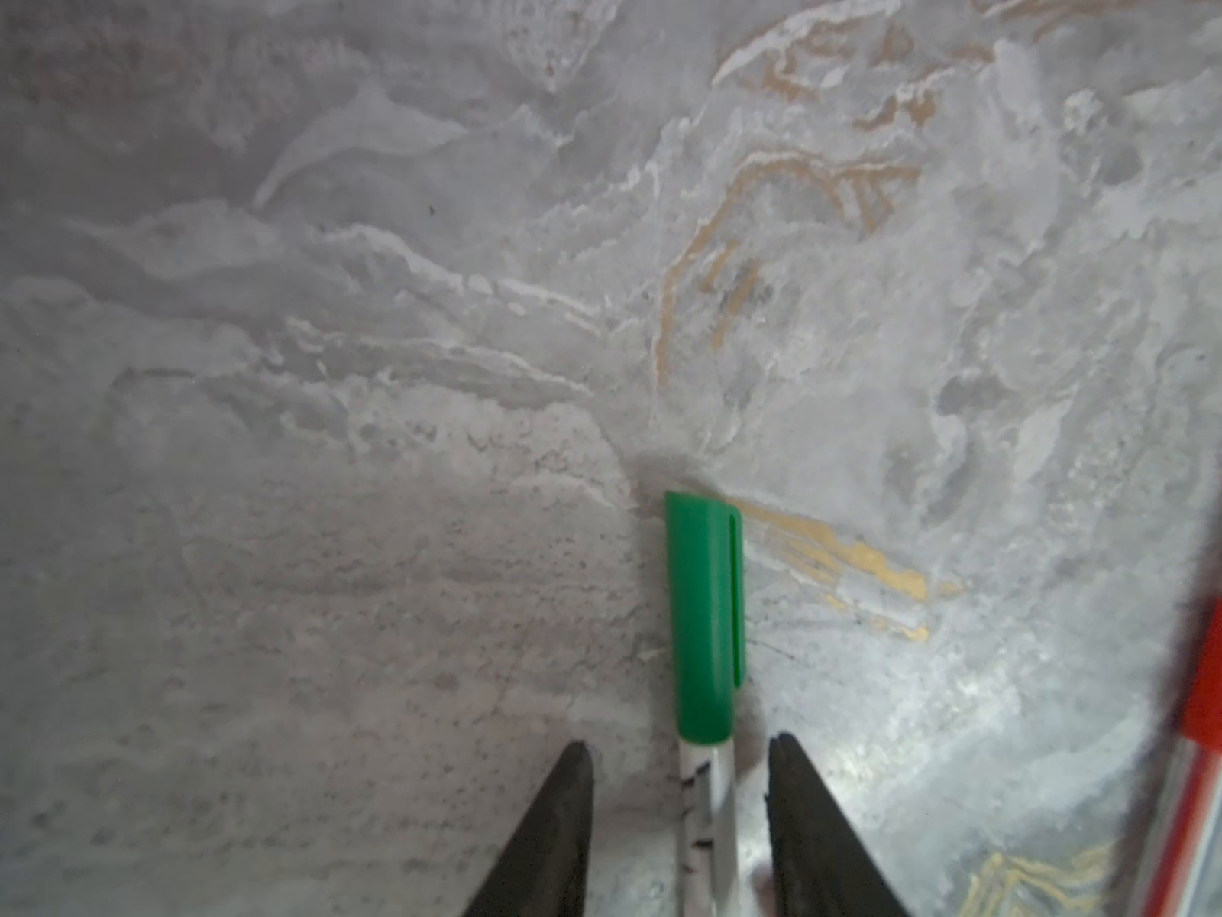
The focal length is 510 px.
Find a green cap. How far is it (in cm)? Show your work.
Pixel: (703, 523)
Edge pixels: (703, 498), (712, 744)
Size in the image = sqrt((712 - 703)^2 + (744 - 498)^2) = 246 px
True size ≈ 4.1 cm
Depth = focal length * true size / size in the image = 510 * 4.1 / 246 = 8.5 cm
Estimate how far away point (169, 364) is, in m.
0.09
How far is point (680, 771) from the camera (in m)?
0.10
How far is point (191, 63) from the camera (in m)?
0.09
